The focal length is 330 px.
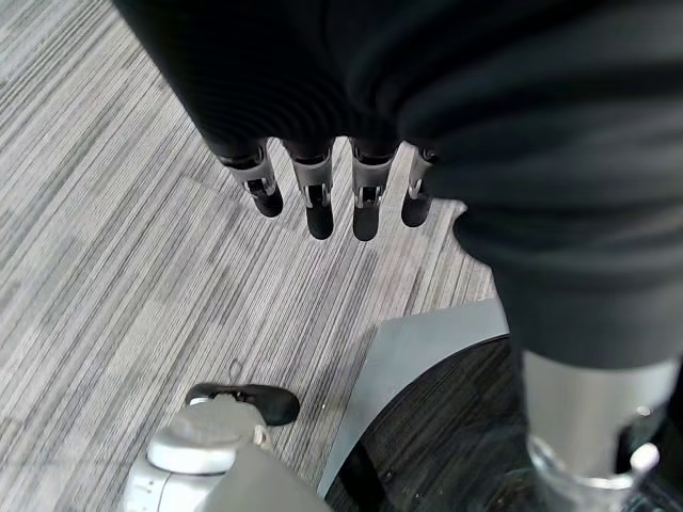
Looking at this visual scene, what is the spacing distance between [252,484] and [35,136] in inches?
25.59

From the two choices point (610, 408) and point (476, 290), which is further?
point (476, 290)

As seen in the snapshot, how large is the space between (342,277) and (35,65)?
0.618 m

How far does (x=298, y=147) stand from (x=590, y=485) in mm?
127

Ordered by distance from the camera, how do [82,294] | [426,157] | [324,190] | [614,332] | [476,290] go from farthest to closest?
[476,290]
[82,294]
[324,190]
[426,157]
[614,332]

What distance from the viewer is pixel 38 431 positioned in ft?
1.515

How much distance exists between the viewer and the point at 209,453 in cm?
23.7

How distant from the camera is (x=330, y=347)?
595 millimetres

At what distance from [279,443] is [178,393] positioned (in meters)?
0.176

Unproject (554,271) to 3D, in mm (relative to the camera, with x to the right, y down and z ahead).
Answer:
(37, -1, 60)

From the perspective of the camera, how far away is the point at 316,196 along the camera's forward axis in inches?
6.59

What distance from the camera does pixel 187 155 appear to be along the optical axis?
0.580m

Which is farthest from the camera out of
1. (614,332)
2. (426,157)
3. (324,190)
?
(324,190)

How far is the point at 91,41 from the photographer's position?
567 mm

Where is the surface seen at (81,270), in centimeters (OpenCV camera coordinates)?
(-40.5, -0.9, 50.9)

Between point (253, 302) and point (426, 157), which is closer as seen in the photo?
point (426, 157)

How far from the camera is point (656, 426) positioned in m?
0.075

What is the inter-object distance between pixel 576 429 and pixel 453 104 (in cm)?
7.9

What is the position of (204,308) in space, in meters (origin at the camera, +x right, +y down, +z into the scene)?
(-0.235, 0.053, 0.544)

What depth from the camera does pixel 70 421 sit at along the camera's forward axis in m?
0.473

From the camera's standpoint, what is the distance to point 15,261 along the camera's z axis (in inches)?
19.23

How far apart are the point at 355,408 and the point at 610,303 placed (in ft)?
1.697
